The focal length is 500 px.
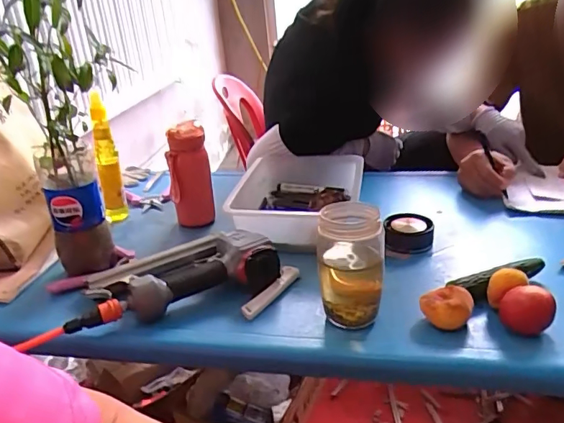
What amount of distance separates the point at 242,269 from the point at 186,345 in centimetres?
12.0

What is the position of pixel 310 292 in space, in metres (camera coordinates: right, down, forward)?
(0.038, 0.108, 0.664)

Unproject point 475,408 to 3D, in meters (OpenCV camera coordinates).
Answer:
(0.413, 0.419, 1.061)

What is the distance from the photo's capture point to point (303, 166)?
2.932ft

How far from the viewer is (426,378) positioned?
54.6 centimetres

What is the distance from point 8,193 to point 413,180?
2.353 feet

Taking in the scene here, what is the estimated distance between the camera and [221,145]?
6.708 ft

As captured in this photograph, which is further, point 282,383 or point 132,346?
point 282,383

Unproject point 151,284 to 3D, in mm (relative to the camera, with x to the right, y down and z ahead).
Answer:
(-159, 89, 606)

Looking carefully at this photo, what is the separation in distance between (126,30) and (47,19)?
812 millimetres

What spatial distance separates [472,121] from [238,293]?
0.634 m

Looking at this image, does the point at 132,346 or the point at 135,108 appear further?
the point at 135,108

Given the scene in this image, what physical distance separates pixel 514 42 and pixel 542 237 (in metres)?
0.469

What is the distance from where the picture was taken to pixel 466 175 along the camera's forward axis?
0.908m

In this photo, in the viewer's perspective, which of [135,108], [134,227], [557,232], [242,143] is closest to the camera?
[557,232]

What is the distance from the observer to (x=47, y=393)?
9.62 inches

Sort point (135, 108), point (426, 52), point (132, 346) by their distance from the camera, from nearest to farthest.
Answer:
point (132, 346)
point (426, 52)
point (135, 108)

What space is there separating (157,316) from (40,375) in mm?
384

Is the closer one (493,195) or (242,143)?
(493,195)

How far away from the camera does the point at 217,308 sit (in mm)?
637

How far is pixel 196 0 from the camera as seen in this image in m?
1.436

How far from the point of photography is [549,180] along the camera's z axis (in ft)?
3.065

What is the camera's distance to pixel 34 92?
606 millimetres
